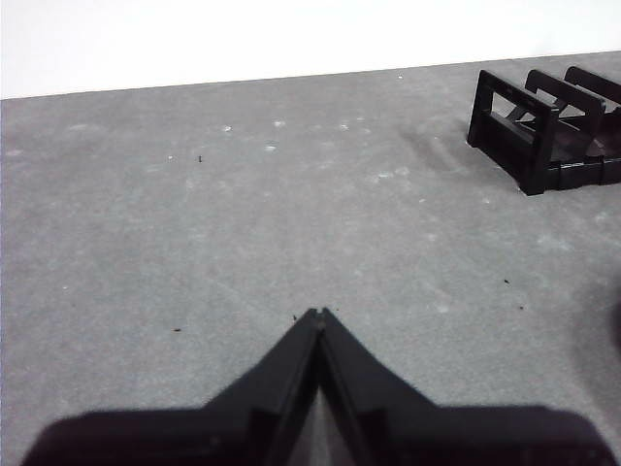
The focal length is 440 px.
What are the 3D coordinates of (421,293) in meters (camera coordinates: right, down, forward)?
(0.069, 0.040, 0.294)

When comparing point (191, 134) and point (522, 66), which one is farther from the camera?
point (522, 66)

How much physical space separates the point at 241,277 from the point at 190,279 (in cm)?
3.6

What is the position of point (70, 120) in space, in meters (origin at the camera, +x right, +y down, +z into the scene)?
(-0.324, -0.148, 0.581)

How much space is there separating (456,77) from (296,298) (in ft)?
1.752

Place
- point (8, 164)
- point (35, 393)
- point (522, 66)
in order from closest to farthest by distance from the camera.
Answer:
point (35, 393) → point (8, 164) → point (522, 66)

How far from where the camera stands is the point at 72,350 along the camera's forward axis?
0.263m

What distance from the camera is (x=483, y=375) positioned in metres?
0.241

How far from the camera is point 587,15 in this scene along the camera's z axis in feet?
2.460

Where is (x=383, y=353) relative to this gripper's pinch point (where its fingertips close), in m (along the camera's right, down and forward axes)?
(0.037, 0.040, 0.131)

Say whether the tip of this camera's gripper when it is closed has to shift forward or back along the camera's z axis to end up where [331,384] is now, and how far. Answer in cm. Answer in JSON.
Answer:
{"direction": "back", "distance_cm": 2.4}

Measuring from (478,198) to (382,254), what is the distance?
0.395 ft

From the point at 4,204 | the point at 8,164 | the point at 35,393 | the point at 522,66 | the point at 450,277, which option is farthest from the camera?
the point at 522,66

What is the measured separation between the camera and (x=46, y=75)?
661 millimetres

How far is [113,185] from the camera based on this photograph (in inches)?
16.94

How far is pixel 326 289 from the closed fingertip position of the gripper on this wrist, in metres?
0.177

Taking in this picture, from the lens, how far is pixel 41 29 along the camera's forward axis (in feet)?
2.056

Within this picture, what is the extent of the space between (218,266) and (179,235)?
2.26 inches

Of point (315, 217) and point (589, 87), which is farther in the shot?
point (589, 87)

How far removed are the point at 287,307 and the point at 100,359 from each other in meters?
0.113

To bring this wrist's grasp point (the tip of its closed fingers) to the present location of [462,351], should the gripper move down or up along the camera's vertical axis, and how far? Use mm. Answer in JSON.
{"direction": "down", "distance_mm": 38}

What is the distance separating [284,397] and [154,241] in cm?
29.8

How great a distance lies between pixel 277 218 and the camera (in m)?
0.374

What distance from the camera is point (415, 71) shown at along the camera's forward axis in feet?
2.366

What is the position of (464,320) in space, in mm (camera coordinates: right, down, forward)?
(90, 54, 273)

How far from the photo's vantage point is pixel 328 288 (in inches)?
11.81

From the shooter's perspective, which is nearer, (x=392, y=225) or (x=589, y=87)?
(x=392, y=225)
